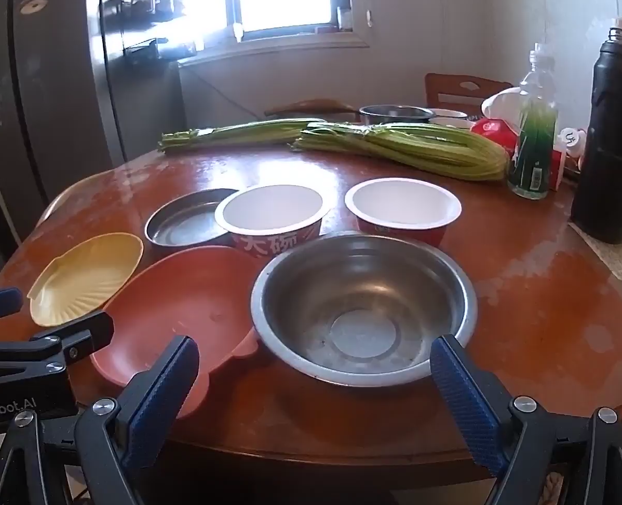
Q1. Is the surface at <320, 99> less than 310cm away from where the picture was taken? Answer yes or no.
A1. Yes.

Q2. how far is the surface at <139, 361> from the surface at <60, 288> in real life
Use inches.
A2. 6.9in.

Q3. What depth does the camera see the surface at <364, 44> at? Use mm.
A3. 1232mm.

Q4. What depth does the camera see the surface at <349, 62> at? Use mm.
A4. 1290mm.

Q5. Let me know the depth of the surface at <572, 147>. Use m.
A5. 0.443m.

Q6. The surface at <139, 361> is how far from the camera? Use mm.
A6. 204mm.

